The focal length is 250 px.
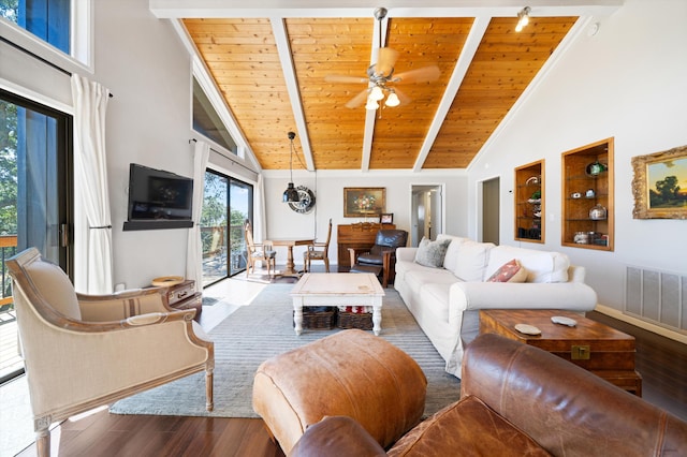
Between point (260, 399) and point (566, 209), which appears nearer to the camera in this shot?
point (260, 399)

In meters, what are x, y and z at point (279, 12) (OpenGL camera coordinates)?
(-0.68, 2.30, -2.70)

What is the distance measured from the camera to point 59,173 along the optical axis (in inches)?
79.3

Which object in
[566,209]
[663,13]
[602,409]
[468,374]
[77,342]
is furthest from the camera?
[566,209]

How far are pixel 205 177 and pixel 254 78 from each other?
1.67 m

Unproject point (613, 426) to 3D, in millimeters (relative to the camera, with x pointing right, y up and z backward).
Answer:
(678, -497, -638)

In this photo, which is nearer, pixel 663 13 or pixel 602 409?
pixel 602 409

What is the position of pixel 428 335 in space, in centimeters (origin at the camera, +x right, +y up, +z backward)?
(77, -97, -230)

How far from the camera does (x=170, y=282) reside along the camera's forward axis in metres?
2.57

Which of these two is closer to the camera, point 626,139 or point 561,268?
point 561,268

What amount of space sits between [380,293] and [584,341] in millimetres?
1410

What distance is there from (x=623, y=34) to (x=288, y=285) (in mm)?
5255

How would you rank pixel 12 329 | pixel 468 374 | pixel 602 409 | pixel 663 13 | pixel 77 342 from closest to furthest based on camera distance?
pixel 602 409, pixel 468 374, pixel 77 342, pixel 12 329, pixel 663 13

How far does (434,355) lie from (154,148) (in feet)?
11.5

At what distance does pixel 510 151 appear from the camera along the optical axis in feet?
15.3

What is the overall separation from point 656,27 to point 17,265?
5194mm

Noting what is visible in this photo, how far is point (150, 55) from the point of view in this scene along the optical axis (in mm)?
2764

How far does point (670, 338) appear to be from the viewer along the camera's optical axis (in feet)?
7.84

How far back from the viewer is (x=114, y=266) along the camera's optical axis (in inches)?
92.1

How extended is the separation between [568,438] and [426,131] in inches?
192

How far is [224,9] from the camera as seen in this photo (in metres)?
2.68

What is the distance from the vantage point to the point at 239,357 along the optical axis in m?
2.08

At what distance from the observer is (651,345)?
2248mm
